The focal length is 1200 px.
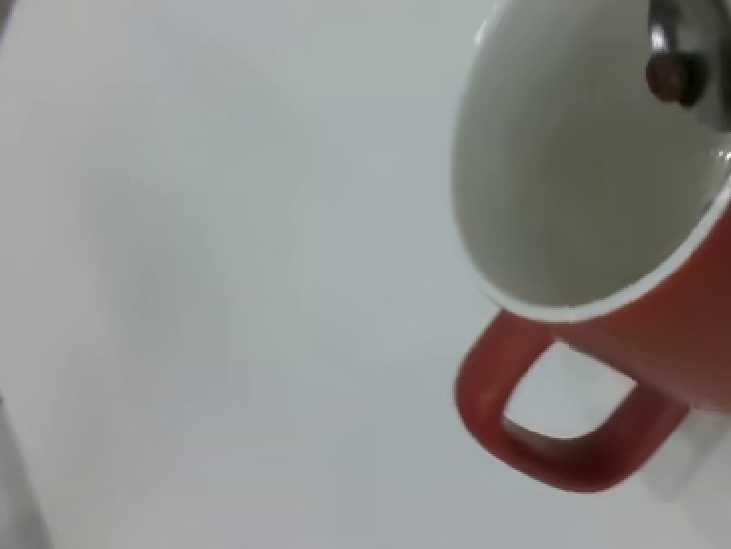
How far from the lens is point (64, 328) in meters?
0.59

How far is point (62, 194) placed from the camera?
2.063ft

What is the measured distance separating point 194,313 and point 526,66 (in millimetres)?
278

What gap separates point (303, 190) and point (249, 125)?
0.06 metres

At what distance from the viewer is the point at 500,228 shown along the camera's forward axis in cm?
22.8

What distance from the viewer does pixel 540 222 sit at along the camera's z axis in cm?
23.3

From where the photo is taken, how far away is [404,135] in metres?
0.40

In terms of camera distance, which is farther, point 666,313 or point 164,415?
point 164,415

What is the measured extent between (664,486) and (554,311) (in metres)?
0.10

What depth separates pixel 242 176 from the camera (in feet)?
1.57

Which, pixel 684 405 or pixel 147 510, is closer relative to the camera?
pixel 684 405

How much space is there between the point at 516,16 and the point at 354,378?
18.3cm

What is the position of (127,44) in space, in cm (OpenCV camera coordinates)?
(-11.7, -11.4, 60.1)

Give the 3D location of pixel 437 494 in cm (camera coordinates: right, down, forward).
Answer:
(2.1, 6.3, 34.6)

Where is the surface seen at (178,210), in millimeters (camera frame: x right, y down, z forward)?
(-79, -27, 517)

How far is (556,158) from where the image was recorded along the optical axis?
237 mm

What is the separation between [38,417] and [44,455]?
23 millimetres

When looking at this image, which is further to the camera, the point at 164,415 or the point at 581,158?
the point at 164,415

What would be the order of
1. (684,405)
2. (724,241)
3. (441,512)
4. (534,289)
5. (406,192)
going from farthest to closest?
1. (406,192)
2. (441,512)
3. (684,405)
4. (534,289)
5. (724,241)

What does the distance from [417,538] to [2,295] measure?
38.4cm

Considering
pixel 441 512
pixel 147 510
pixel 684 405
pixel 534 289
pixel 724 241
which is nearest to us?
pixel 724 241

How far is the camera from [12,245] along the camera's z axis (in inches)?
26.33

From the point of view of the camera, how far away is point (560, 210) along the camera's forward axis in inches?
9.29
